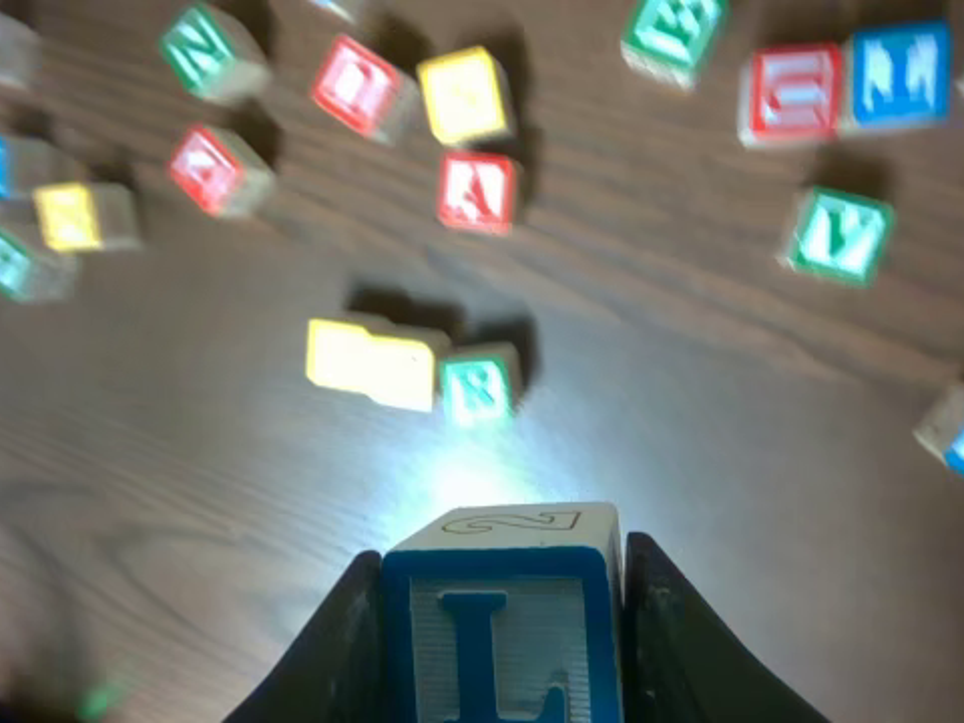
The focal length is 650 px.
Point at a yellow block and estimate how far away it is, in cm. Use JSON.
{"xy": [458, 77], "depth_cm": 26.6}
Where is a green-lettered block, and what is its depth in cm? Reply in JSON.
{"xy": [842, 229], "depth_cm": 24.4}
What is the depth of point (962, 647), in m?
0.294
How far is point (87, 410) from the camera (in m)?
0.385
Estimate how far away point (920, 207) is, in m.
0.263
